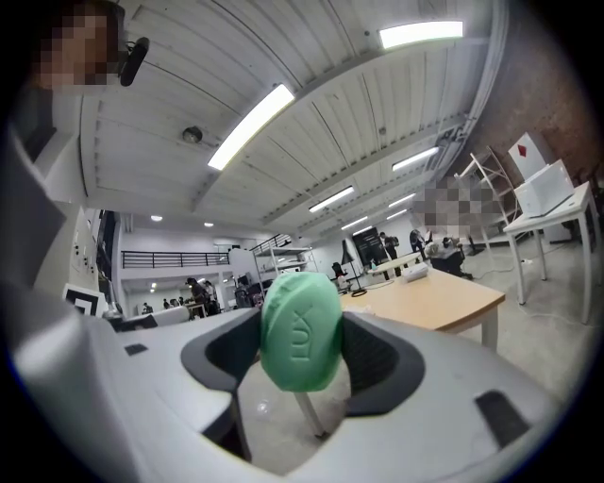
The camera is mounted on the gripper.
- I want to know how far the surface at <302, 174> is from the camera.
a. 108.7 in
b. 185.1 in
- a. 108.7 in
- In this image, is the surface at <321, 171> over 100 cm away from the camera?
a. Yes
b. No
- a. Yes
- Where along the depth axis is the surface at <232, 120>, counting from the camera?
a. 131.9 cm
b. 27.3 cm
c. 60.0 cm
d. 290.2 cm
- a. 131.9 cm
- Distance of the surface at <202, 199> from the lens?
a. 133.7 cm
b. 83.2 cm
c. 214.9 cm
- c. 214.9 cm
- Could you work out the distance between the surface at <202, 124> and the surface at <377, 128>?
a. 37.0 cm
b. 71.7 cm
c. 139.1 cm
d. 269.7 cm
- d. 269.7 cm
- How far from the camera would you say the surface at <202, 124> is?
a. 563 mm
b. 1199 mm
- b. 1199 mm
